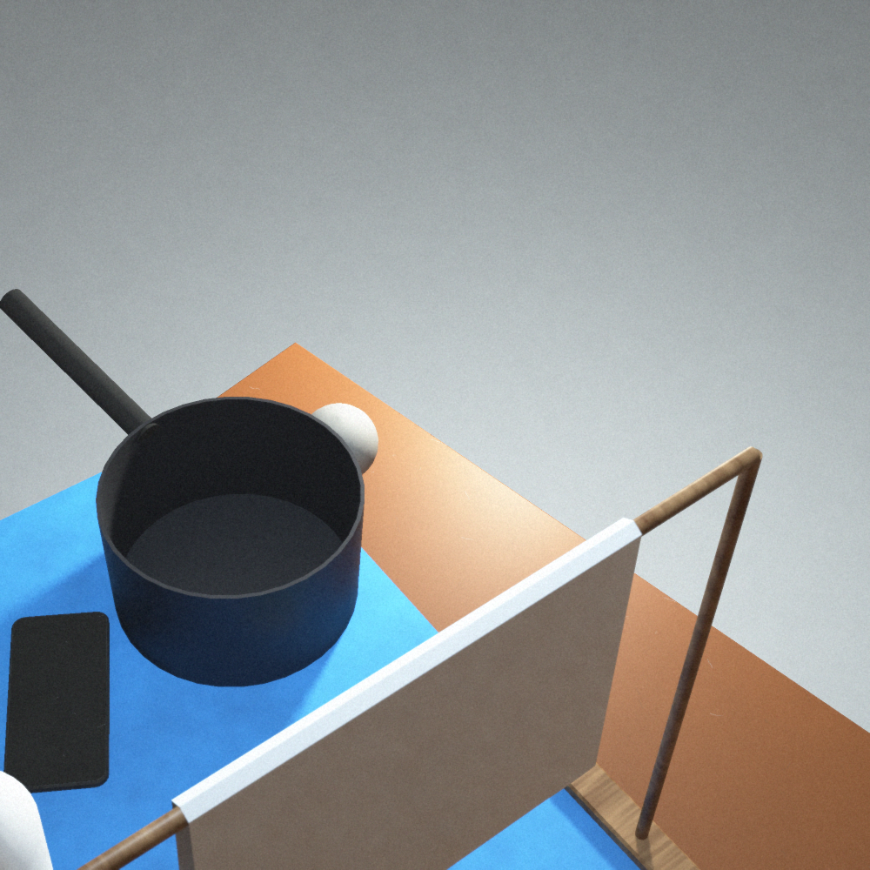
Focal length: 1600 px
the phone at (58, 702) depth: 3.9 feet
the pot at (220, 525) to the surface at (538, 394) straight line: 3.5 feet
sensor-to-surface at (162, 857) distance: 3.7 feet
